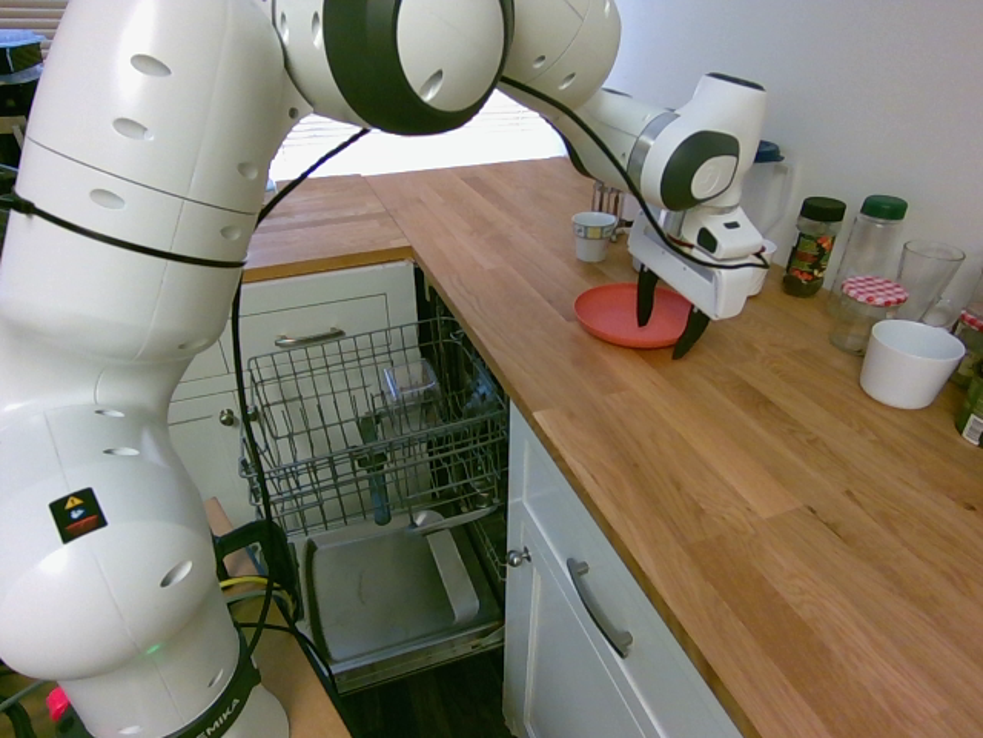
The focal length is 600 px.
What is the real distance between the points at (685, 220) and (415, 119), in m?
0.475
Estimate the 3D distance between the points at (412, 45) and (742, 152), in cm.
48.9
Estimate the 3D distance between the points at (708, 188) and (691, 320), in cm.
19.6
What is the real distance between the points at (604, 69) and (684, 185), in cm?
19.3
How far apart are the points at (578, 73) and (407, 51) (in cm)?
19.6
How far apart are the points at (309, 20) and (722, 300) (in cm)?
54.9
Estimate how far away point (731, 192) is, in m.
0.695
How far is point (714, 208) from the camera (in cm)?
69.8
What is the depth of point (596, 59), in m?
0.449
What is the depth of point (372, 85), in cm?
30.9
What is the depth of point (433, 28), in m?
0.294
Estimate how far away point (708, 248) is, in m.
0.697
